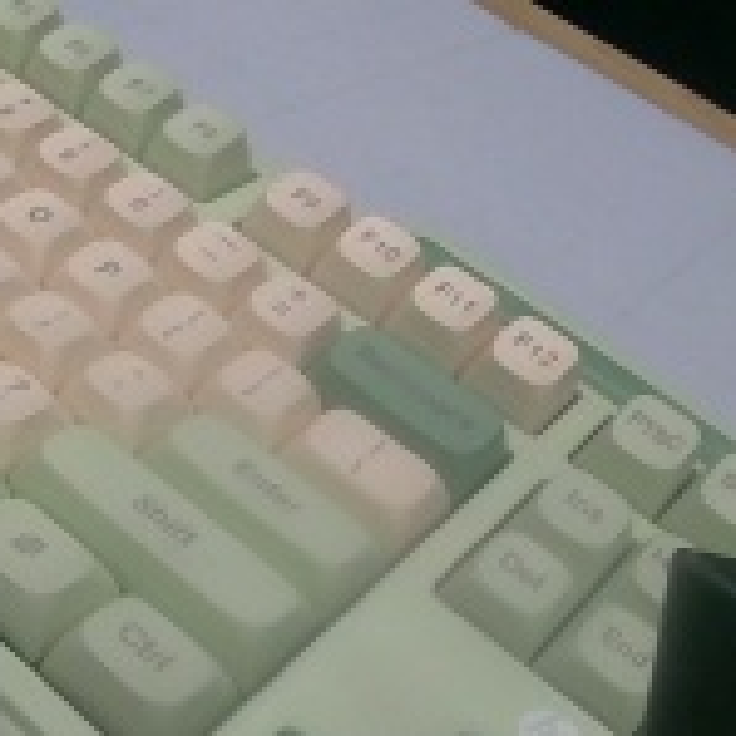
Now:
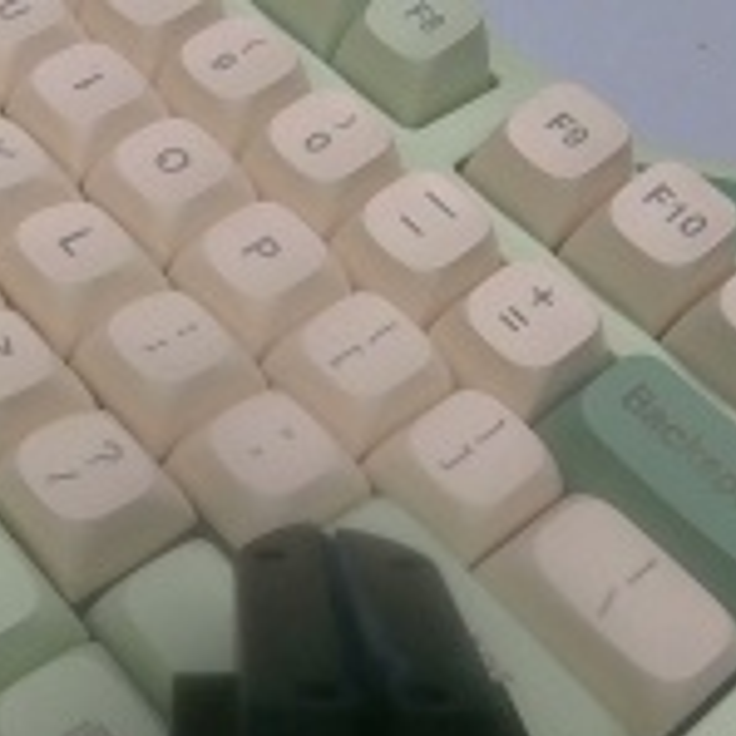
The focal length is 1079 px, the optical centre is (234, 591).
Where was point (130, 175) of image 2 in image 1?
[11, 223]
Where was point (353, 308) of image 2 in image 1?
[173, 302]
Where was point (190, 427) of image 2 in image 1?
[72, 371]
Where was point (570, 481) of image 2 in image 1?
[327, 401]
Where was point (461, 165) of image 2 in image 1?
[238, 224]
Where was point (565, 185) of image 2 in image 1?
[308, 232]
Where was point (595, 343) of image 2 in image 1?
[334, 321]
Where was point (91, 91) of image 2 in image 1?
out of view
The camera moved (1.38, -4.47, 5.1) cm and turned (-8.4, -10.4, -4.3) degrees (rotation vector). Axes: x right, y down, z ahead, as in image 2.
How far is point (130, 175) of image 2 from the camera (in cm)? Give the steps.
Same point in image 1: (11, 223)
Lens distortion: small
With the camera's turn undone = (11, 223) rotated by (8.4, 10.4, 4.3) degrees = (238, 35)
Disparity in y = 35 - 175 = -140 px
Pixels from centre = 35 - 591 = -556 px
Depth = (focal length · move down - pixels from centre · move ahead) / disparity = (1079 · (-4.47) - (-556) · 5.1) / (-140) = (-4823.13 - (-2835.6)) / (-140) = -1987.53 / (-140) = 14.2 cm
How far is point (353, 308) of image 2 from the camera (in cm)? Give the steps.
Same point in image 1: (173, 302)
Lens distortion: small
With the camera's turn undone = (173, 302) rotated by (8.4, 10.4, 4.3) degrees = (401, 124)
Disparity in y = 124 - 308 = -184 px
Pixels from centre = 124 - 591 = -467 px
Depth = (focal length · move down - pixels from centre · move ahead) / disparity = (1079 · (-4.47) - (-467) · 5.1) / (-184) = (-4823.13 - (-2381.7)) / (-184) = -2441.43 / (-184) = 13.3 cm
